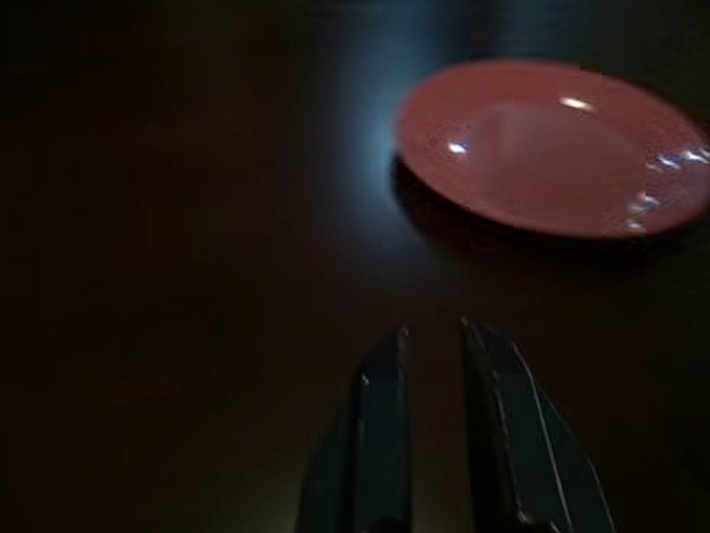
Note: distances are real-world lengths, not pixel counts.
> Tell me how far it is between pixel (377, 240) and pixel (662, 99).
A straight line from pixel (377, 240) to pixel (662, 99) would be 0.269 meters long.
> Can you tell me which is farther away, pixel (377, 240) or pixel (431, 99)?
Between pixel (377, 240) and pixel (431, 99), the more distant from the lens is pixel (431, 99).
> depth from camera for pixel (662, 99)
The image puts pixel (662, 99) at a depth of 0.402 meters.
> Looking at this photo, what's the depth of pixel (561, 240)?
Pixel (561, 240) is at a depth of 0.279 meters.
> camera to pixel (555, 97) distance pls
In this image, the depth of pixel (555, 97) is roughly 0.384 meters.
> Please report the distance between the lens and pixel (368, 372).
Measured from the camera, pixel (368, 372) is 0.089 meters away.
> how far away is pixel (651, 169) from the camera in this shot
Looking through the camera, pixel (651, 169) is about 0.323 meters away.
